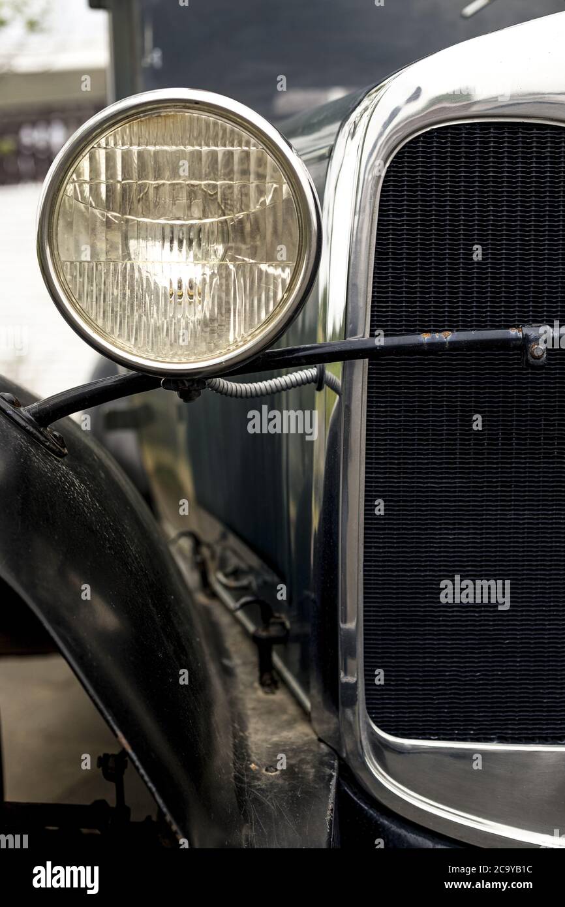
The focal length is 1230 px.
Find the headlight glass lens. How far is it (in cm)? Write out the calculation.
Pixel: (177, 236)
Opposite edges: (173, 111), (179, 361)
Apparent span = √((179 - 173)² + (361 - 111)²) = 250 px
True span ≈ 21.3 cm
Distance from the camera = focal length · true span / apparent span = 1230 · 21.3 / 250 = 104.8 cm
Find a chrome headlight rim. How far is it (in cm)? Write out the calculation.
Pixel: (239, 121)
Opposite edges: (64, 145), (304, 300)
Apparent span = √((304 - 64)² + (300 - 145)²) = 286 px
True span ≈ 23.6 cm
Distance from the camera = focal length · true span / apparent span = 1230 · 23.6 / 286 = 101.5 cm
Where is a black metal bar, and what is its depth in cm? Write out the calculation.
Pixel: (282, 361)
Opposite edges: (21, 412), (539, 328)
Apparent span = √((539 - 21)² + (412 - 328)²) = 525 px
True span ≈ 47.0 cm
Distance from the camera = focal length · true span / apparent span = 1230 · 47.0 / 525 = 110.1 cm
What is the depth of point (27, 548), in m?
1.032
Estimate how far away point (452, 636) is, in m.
1.253
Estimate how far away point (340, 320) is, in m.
1.189
